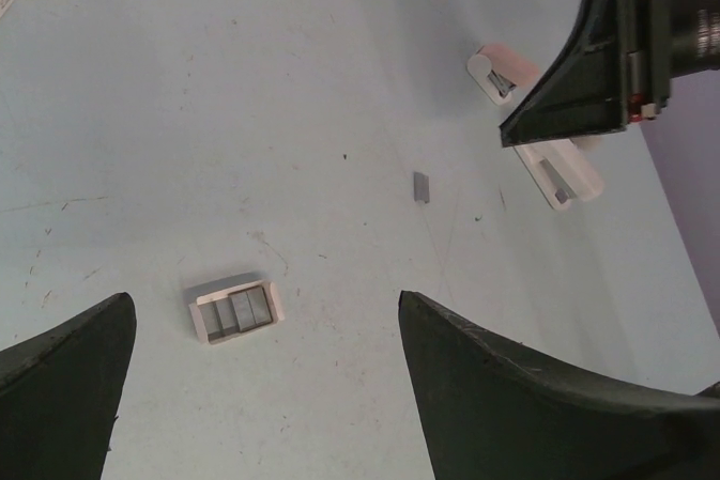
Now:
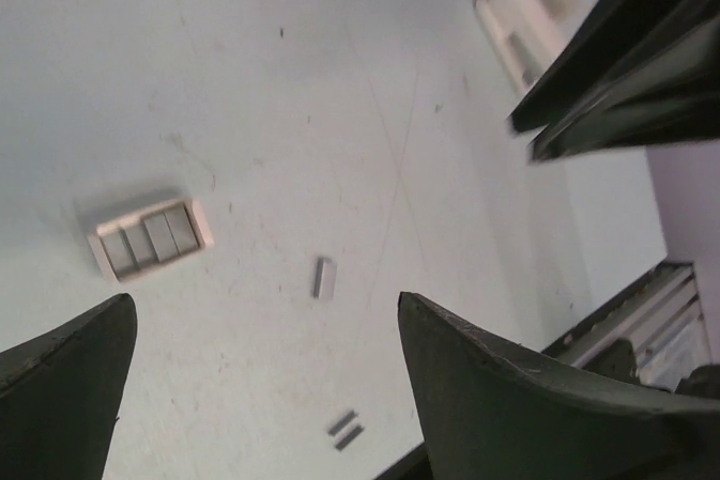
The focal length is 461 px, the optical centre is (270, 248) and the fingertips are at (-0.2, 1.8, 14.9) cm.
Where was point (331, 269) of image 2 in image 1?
[381, 351]
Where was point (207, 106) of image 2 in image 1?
[284, 211]
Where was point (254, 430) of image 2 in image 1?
out of view
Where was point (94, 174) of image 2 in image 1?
[196, 259]
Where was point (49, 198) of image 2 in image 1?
[163, 275]
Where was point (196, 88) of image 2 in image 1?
[277, 197]
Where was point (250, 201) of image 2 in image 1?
[315, 287]
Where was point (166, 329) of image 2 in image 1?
[240, 388]
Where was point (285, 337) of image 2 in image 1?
[339, 407]
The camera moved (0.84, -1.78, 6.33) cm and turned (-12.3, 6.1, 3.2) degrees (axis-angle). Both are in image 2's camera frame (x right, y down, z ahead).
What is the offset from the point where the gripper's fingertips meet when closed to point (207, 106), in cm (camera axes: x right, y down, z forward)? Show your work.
Same point in image 1: (284, 211)
Lens distortion: small
With the camera's turn undone = (284, 211) rotated by (12.3, -6.1, -3.2) degrees = (229, 108)
Shift in x = 229 - 207 = 22 px
Pixels from centre = 229 - 270 = -41 px
Depth = (focal length * move right - pixels from centre * move ahead) / shift = (461 * 0.84 - (-41) * 6.33) / 22 = (387.24 - (-259.53)) / 22 = 646.77 / 22 = 29.4 cm
Right of the camera = (x - centre x) * depth / focal length = (207 - 270) * 29.4 / 461 = -4.0 cm
Down from the camera = (y - centre y) * depth / focal length = (106 - 248) * 29.4 / 461 = -9.1 cm
Offset = (right, down, depth) - fingertips = (-4.0, -9.1, 29.4) - (-0.2, 1.8, 14.9) = (-3.8, -10.9, 14.5) cm
Is that point where the fingertips would close? no
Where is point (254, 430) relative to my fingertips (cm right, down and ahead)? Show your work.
Same point in image 1: out of view, so can't triangulate
Depth by eye ≈ 29.0 cm
Right of the camera = (x - centre x) * depth / focal length = (254 - 270) * 29.0 / 461 = -1.0 cm
Down from the camera = (y - centre y) * depth / focal length = (430 - 248) * 29.0 / 461 = 11.4 cm
Offset = (right, down, depth) - fingertips = (-1.0, 11.4, 29.0) - (-0.2, 1.8, 14.9) = (-0.8, 9.6, 14.1) cm
Is that point where the fingertips would close? no
